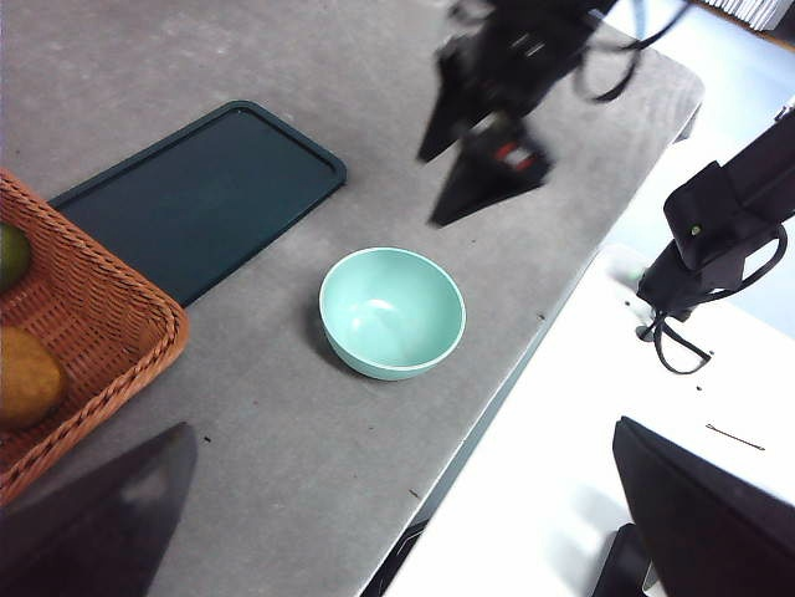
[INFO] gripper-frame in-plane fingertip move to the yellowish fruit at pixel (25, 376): 247 millimeters to the left / 103 millimeters down
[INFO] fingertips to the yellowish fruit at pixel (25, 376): 346 millimeters
